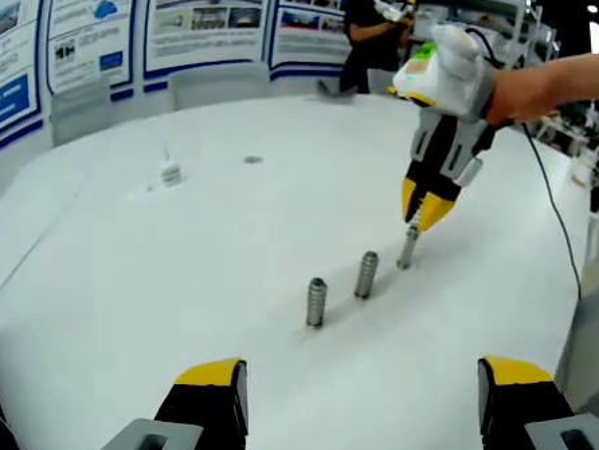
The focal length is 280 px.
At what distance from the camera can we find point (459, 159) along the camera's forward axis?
22.3 centimetres

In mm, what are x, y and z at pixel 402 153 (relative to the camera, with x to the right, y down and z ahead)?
(244, -175, 642)

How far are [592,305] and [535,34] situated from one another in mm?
2994

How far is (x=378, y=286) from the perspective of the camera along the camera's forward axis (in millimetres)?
297

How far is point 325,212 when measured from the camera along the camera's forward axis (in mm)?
412

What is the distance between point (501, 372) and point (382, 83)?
1.650 m

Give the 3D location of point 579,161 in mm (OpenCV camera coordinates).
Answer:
(1039, -257, 664)

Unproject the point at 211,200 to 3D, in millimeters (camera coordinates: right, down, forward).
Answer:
(-137, -37, 426)

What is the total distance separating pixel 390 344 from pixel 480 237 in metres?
0.260

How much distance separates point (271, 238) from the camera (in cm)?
36.1

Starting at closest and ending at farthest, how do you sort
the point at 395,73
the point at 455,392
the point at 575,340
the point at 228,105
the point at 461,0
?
1. the point at 455,392
2. the point at 575,340
3. the point at 228,105
4. the point at 395,73
5. the point at 461,0

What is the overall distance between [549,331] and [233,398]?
1.167 ft

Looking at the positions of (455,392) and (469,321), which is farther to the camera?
(469,321)

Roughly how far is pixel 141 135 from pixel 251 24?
165.6cm

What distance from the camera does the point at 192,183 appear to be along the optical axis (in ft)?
1.546

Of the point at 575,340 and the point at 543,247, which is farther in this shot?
the point at 543,247

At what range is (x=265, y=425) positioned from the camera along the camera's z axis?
0.582 ft

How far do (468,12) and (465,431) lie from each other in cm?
408.2

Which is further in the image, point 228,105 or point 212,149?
point 228,105

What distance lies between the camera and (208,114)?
33.60 inches

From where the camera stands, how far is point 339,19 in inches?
82.37

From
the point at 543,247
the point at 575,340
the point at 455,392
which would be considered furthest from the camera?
the point at 543,247

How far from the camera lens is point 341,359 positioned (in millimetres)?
227
